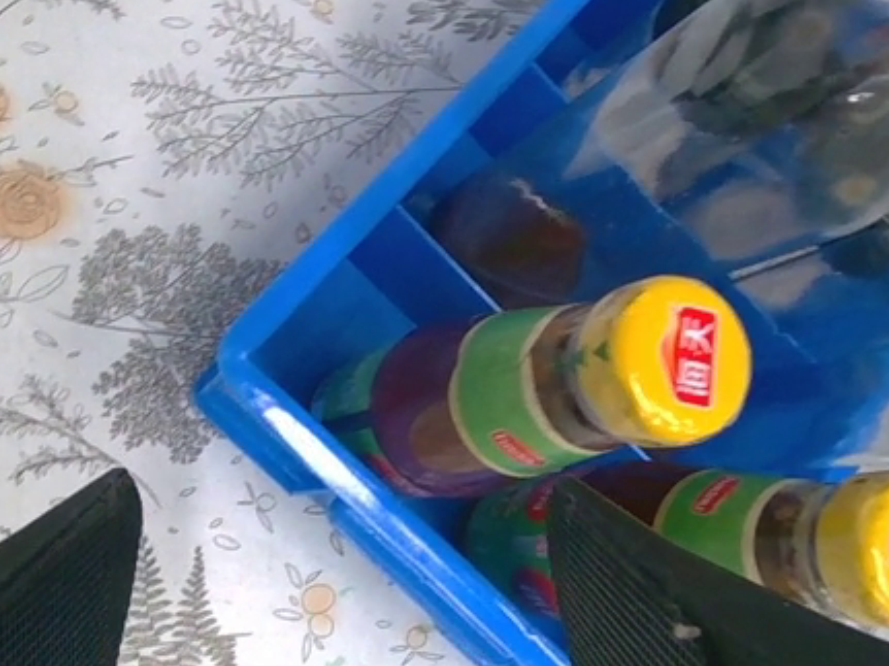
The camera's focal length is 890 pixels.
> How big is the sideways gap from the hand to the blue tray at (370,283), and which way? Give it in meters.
Right by 0.006 metres.
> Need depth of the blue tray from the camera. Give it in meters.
0.344 metres.
